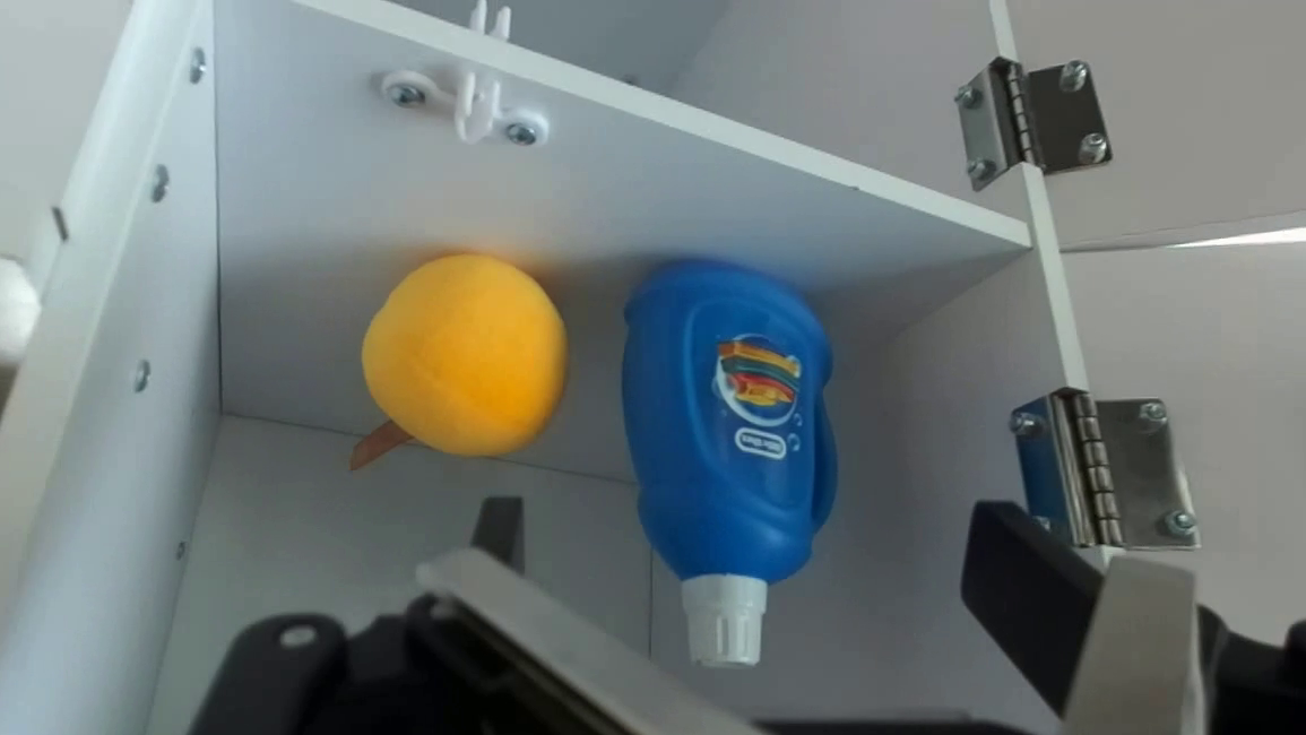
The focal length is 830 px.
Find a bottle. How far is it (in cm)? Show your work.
Location: (731, 417)
Endpoints: (721, 262), (738, 666)
Size in pixels = √((738 − 721)² + (666 − 262)²) = 404 px
Physical size ≈ 12.4 cm
Depth = focal length × physical size ÷ size in pixels = 830 × 12.4 ÷ 404 = 25.5 cm
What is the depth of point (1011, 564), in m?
0.15
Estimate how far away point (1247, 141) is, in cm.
25.5
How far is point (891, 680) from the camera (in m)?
0.29
